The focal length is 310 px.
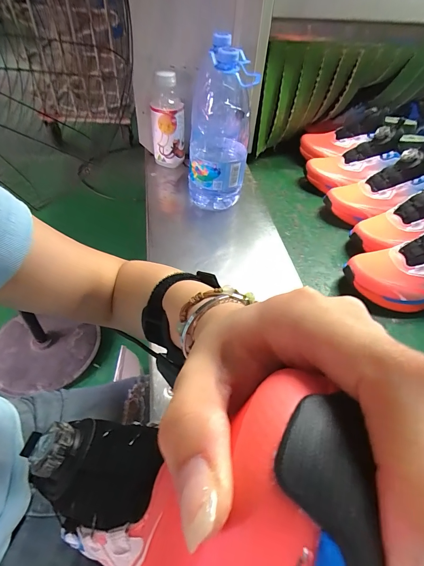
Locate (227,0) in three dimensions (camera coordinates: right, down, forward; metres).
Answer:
(0.030, -0.549, 0.610)

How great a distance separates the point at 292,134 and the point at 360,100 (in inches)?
8.10

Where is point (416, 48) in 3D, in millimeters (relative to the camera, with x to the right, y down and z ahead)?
(436, -500, 670)

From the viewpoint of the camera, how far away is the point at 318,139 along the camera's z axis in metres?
0.779

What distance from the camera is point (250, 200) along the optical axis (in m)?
0.642

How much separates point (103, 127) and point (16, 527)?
7.399 ft

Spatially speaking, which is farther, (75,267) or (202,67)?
(202,67)

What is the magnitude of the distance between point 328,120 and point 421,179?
31.3 cm

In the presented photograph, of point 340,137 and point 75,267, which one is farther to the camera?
point 340,137

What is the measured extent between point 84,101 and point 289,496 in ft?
7.640

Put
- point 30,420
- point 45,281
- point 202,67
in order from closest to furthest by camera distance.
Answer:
1. point 45,281
2. point 30,420
3. point 202,67

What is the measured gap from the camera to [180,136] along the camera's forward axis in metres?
0.659

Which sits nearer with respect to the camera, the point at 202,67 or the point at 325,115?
the point at 202,67

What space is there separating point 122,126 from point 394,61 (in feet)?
5.641

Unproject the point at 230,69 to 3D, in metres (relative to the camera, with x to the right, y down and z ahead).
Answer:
(0.027, -0.309, 0.454)

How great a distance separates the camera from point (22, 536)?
1.132 feet

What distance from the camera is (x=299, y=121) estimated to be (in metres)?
0.762

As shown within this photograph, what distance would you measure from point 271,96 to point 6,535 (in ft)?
2.743

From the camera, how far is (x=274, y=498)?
66 mm

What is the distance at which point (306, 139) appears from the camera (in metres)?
0.785

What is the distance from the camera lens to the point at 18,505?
342mm

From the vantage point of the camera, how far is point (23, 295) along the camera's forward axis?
0.253 meters

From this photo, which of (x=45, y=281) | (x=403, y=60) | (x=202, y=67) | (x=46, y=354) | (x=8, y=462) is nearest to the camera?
(x=45, y=281)
